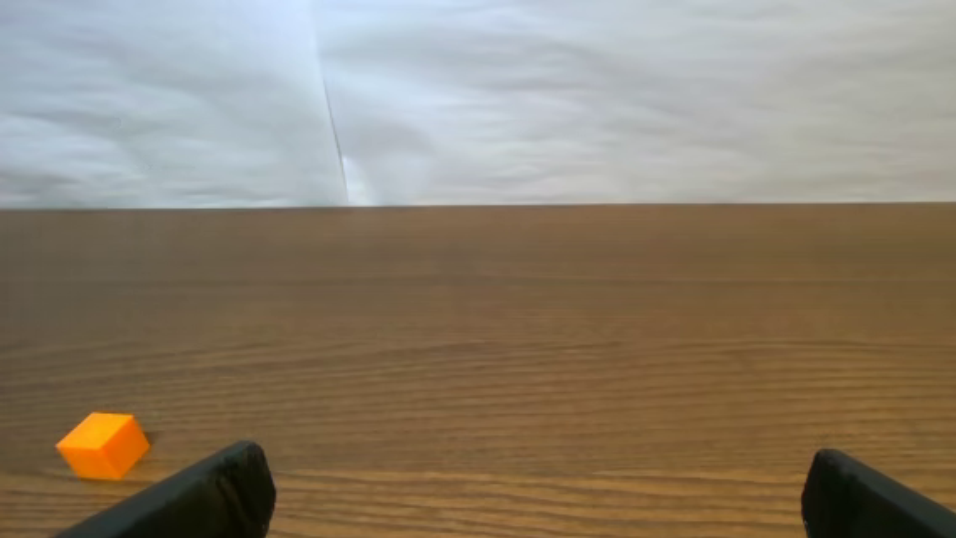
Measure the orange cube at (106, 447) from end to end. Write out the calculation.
Real size: about 4.0 cm
Opposite edges: (82, 420), (128, 471)
Size in the image = sqrt((128 - 82)^2 + (471 - 420)^2) = 69 px
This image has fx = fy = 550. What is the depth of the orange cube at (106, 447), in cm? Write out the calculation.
Depth = focal length * real size / size in the image = 550 * 4.0 / 69 = 31.9 cm
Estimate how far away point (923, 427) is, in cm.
33.8
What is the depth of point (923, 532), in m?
0.071
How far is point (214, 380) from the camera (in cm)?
38.9
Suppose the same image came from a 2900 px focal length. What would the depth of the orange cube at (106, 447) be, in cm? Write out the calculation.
Depth = focal length * real size / size in the image = 2900 * 4.0 / 69 = 168.1 cm
